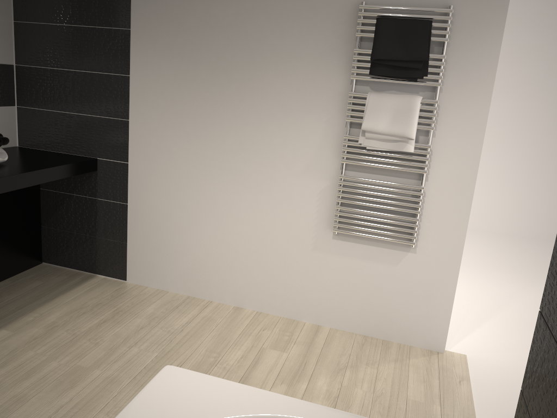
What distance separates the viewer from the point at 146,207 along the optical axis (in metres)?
3.20

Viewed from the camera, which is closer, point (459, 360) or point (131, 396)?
point (131, 396)

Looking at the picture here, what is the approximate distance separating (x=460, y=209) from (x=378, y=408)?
1.12m

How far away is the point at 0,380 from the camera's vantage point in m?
2.24

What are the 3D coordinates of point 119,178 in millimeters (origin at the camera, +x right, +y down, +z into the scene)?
(-1057, -99, 3214)

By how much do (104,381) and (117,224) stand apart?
124cm

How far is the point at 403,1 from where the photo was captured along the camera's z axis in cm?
251

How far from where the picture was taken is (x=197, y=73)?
291 cm

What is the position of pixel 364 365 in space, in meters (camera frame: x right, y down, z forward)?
(0.47, 0.94, 2.62)

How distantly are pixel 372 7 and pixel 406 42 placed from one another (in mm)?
271

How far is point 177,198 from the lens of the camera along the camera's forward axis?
3.12 metres

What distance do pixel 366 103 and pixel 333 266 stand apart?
99cm

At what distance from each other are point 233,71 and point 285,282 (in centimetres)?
133

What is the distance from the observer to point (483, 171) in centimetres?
537

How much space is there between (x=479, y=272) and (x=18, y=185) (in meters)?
3.58

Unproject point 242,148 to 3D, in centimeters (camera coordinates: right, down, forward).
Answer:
(-22, -27, 292)

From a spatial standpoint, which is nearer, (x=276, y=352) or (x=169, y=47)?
(x=276, y=352)

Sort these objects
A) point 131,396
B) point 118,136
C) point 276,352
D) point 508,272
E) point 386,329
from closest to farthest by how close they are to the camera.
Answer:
point 131,396 → point 276,352 → point 386,329 → point 118,136 → point 508,272

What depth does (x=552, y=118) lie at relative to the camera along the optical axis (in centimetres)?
507

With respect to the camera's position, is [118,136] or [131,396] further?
[118,136]

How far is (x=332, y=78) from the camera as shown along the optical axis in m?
2.69

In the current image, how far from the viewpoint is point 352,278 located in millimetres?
2887

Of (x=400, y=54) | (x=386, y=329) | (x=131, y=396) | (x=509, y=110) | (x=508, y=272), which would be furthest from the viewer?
(x=509, y=110)
